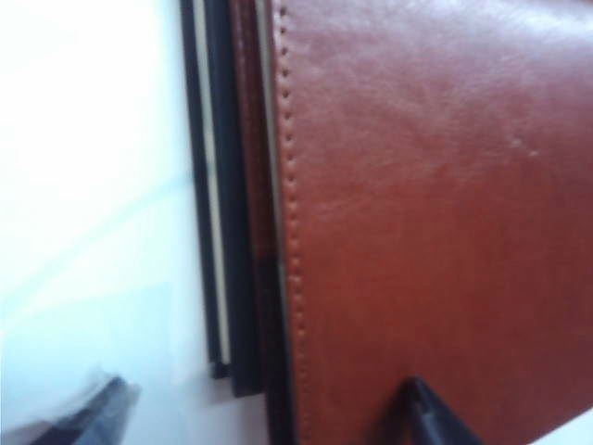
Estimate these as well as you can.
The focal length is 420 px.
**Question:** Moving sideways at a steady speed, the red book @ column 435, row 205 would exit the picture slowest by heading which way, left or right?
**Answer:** Left.

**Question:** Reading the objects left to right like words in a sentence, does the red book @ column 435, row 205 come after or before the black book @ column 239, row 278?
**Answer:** After.

